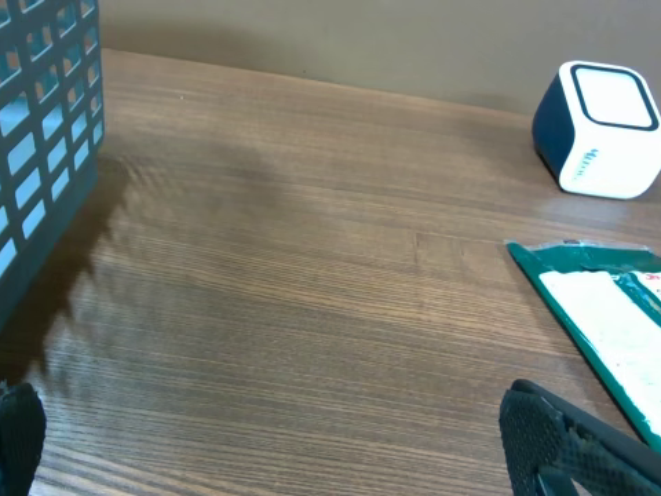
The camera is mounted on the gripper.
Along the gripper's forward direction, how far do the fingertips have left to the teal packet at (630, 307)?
194 millimeters.

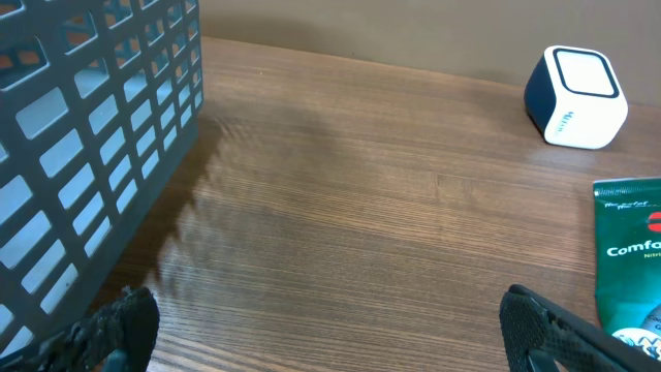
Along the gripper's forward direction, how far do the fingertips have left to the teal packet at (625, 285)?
130 millimeters.

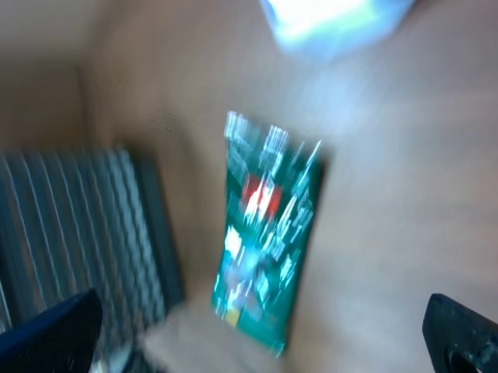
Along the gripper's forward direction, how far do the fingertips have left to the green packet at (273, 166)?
285 millimeters.

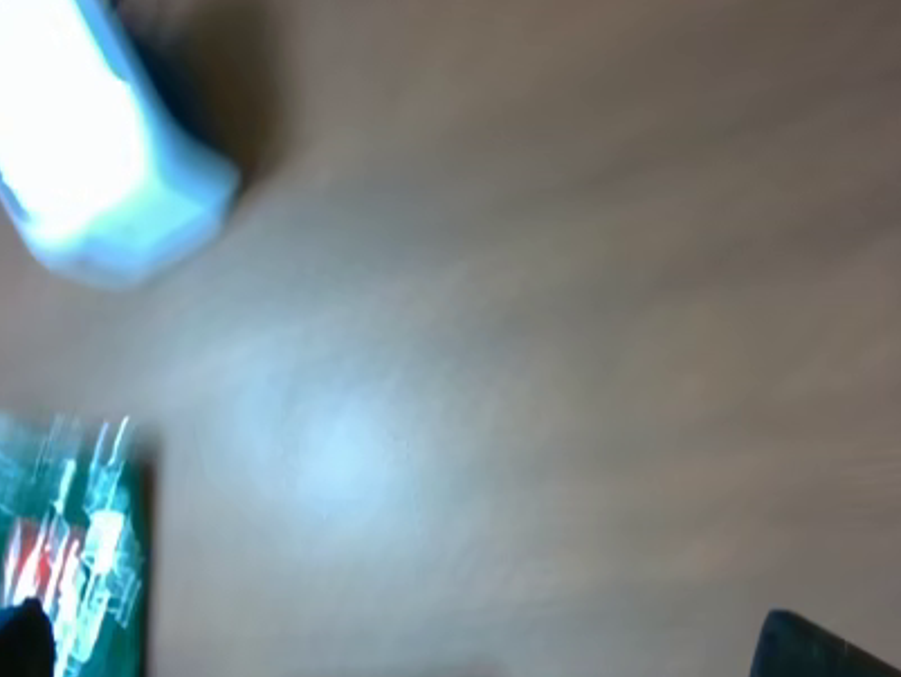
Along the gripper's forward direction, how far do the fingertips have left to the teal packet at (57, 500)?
277 millimeters.

